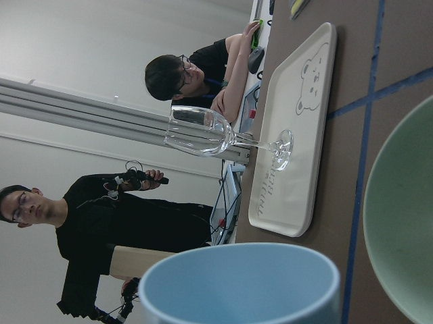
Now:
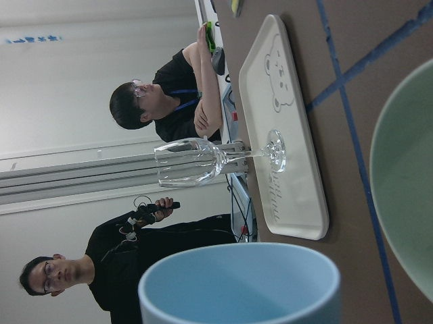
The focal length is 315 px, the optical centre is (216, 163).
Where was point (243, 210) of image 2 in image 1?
[227, 205]
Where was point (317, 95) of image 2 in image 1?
[343, 106]
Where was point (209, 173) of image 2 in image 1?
[213, 148]
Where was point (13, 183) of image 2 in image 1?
[26, 97]
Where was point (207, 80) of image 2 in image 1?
[237, 73]
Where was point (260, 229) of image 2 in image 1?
[239, 222]
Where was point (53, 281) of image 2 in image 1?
[24, 213]
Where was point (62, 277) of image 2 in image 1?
[34, 211]
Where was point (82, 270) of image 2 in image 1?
[54, 211]
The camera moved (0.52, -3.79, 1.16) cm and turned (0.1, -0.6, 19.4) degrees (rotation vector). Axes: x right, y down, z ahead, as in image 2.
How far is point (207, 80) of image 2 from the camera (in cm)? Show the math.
Match in image 1: (237, 73)
Lens distortion: small
Corrected for the turn = (237, 73) rotated by (-0.1, 0.6, -19.4) degrees = (209, 71)
Shift in y = 71 - 80 = -9 px, too small to triangulate
Depth ≈ 131.6 cm
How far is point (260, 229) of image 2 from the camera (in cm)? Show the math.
Match in image 1: (239, 222)
Lens distortion: small
Corrected for the turn = (239, 222) rotated by (-0.1, 0.6, -19.4) degrees = (261, 211)
Shift in y = 211 - 229 = -18 px
Pixels from centre = 211 - 163 = 48 px
Depth = (focal length · move down - pixels from centre · move ahead) / shift = (315 · (-3.79) - 48 · 1.16) / (-18) = (-1193.85 - 55.68) / (-18) = -1249.53 / (-18) = 69.4 cm
